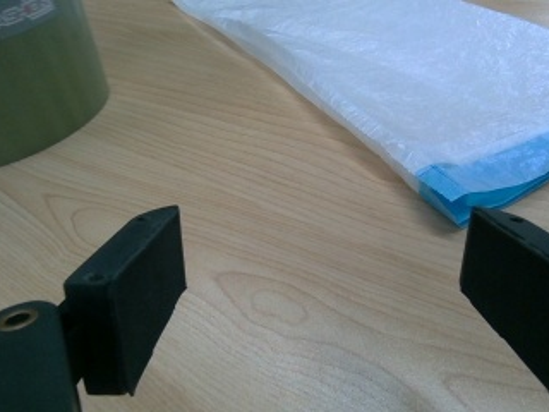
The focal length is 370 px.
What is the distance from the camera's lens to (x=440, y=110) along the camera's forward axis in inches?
9.53

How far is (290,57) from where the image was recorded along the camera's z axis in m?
0.325

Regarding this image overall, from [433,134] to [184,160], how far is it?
0.504 ft

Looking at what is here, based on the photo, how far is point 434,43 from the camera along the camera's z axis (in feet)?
1.064

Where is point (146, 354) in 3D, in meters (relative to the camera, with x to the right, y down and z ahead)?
(-0.026, 0.031, 0.078)

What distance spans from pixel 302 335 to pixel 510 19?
1.199 ft

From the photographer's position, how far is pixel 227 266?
17.0cm

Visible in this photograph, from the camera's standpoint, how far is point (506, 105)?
23.6cm

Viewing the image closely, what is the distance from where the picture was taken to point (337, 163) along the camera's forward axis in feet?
0.710

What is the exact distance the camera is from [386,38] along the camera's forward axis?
1.129ft

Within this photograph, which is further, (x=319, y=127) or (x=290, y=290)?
(x=319, y=127)

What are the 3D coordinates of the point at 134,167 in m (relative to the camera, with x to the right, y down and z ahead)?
(-0.087, -0.024, 0.235)

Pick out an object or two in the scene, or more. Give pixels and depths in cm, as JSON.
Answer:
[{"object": "bucket", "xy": [4, 95], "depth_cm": 23.2}, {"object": "bag", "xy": [457, 84], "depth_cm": 26.6}]

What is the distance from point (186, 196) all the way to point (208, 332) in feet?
0.282

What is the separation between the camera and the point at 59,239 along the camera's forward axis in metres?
0.195

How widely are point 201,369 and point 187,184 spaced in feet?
0.362

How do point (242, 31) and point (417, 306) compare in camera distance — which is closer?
point (417, 306)

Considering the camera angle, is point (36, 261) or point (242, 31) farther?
point (242, 31)
